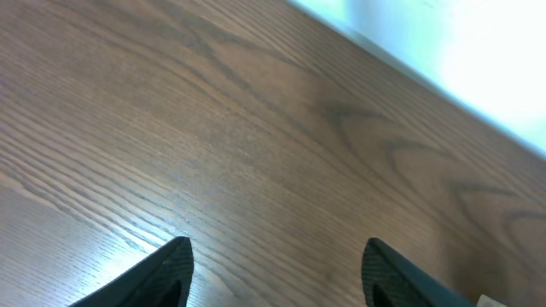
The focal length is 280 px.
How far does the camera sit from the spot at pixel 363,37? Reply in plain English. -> Approximately 369 millimeters.
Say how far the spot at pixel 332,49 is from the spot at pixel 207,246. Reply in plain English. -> 294 millimeters or so.
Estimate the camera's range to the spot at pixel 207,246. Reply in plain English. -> Approximately 328 millimeters.
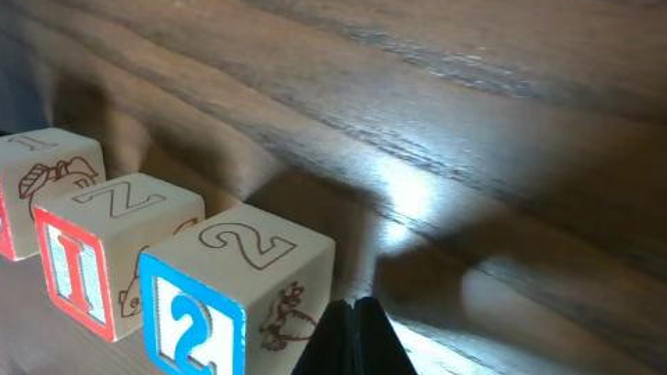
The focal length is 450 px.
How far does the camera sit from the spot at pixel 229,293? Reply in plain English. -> Approximately 83 millimeters.
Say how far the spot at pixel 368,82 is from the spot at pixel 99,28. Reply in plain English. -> 88 millimeters or so.
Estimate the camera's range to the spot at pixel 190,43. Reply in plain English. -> Approximately 111 millimeters.
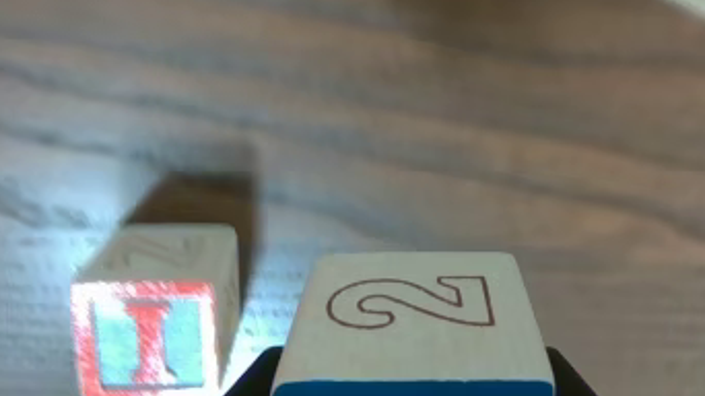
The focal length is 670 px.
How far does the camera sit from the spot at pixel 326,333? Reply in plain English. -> Approximately 78 millimeters.
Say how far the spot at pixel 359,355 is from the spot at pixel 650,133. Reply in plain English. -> 124 millimeters or so.
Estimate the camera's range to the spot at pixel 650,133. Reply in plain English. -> Approximately 166 millimeters.
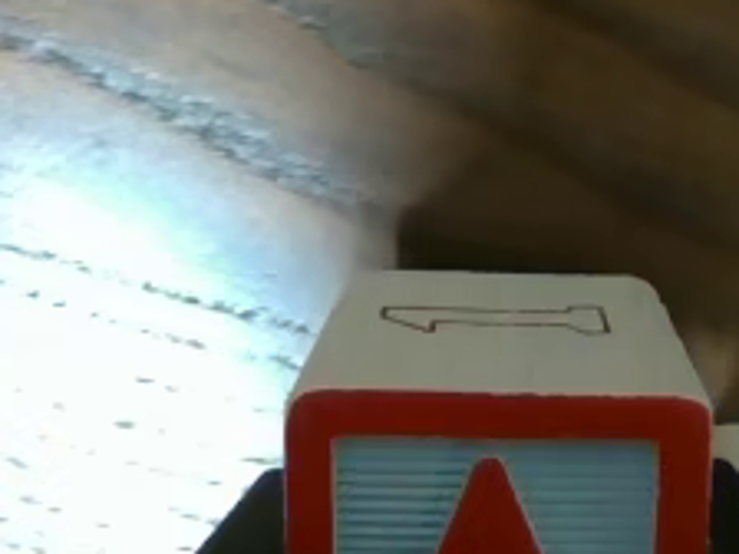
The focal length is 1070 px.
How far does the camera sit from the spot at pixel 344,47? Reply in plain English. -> Approximately 107 millimeters.
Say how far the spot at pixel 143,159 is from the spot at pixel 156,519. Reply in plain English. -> 42 millimeters or so.
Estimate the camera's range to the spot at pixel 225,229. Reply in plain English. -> Approximately 114 millimeters.
